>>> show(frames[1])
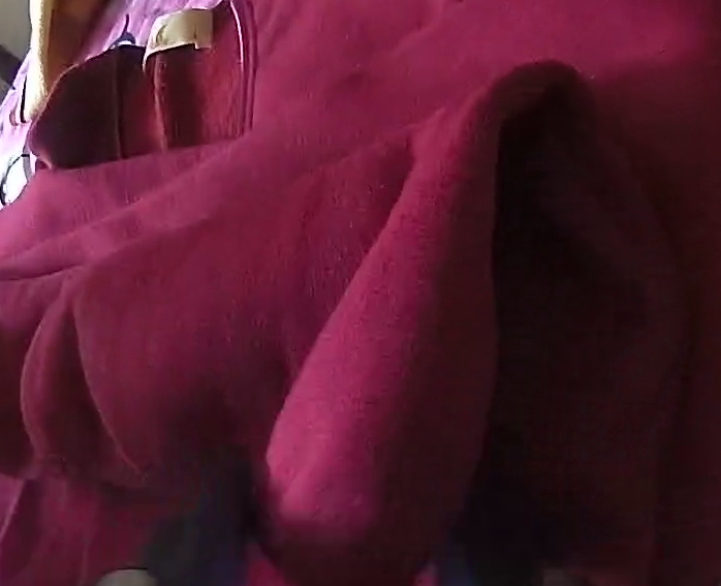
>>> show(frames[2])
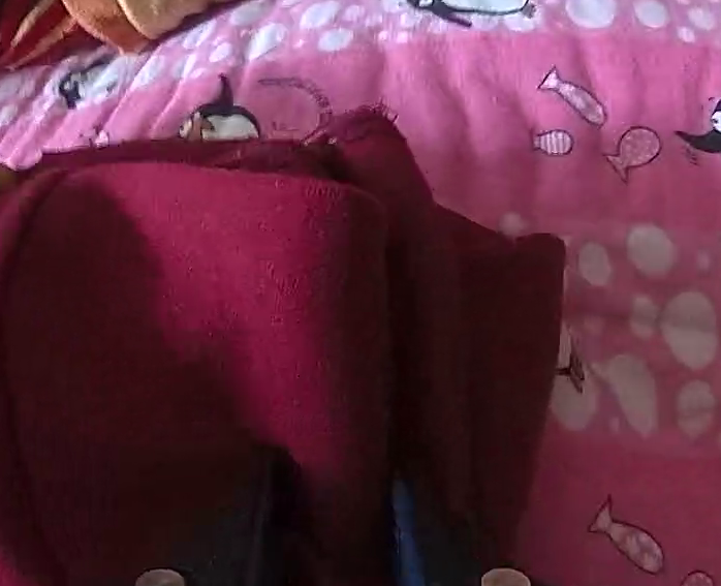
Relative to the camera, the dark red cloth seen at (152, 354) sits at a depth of 118mm.
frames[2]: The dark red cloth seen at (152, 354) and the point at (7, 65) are 281mm apart.
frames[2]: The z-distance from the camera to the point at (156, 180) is 128mm.
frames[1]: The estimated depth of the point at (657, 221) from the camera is 109mm.
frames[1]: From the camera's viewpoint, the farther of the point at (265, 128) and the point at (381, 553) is the point at (265, 128).
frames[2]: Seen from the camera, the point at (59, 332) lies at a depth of 119mm.
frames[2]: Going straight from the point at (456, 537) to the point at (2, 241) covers 108mm.
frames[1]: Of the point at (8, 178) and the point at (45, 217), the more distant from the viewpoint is the point at (8, 178).
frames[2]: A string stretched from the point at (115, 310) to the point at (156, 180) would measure 29mm.
